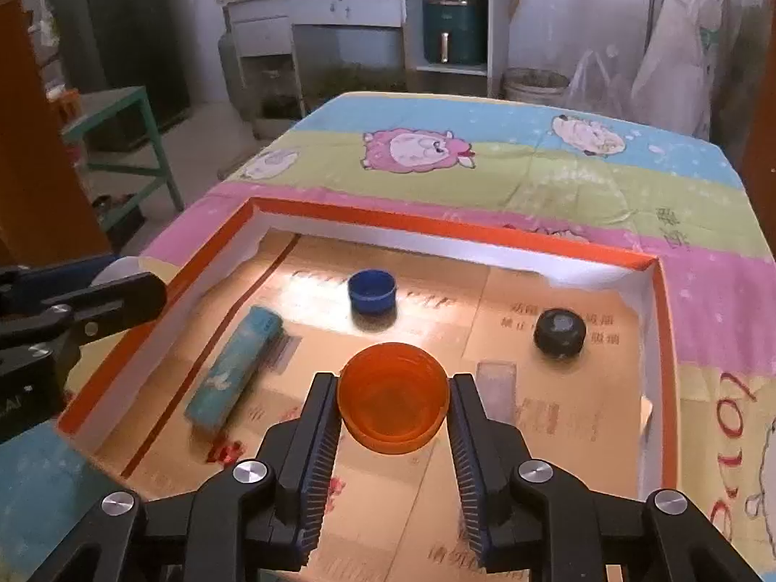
Q: In a re-render with exponential distance fog, which would show stronger contrast, the orange cap located at (391,390) or the blue cap located at (370,288)?
A: the orange cap
Q: Measuring horizontal pixel position from the image's left edge, is the black cap located at (560,331) farther from that edge than the blue cap located at (370,288)?
A: yes
Q: If a portrait-mode effect kept the foreground crisp and blurred the background, which of the orange cap located at (391,390) or the blue cap located at (370,288) would end up blurrier?
A: the blue cap
Q: If the orange cap located at (391,390) should be pushed toward the black cap located at (560,331), do the fingers go on its left or right side in the camera image?
A: left
